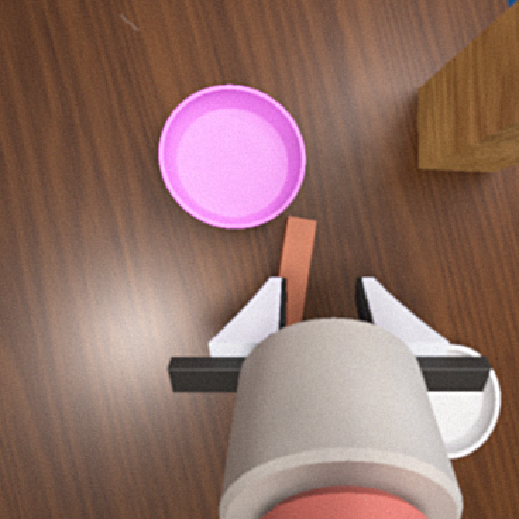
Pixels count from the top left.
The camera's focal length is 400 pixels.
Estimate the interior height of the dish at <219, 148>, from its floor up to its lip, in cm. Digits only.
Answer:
1.1
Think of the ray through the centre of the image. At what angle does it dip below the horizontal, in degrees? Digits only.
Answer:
84
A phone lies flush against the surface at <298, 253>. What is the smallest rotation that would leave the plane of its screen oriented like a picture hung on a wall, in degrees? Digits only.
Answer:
90
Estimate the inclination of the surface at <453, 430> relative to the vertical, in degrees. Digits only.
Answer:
89
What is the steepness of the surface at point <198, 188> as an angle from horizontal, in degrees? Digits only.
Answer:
0
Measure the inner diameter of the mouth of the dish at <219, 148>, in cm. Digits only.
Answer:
6.3
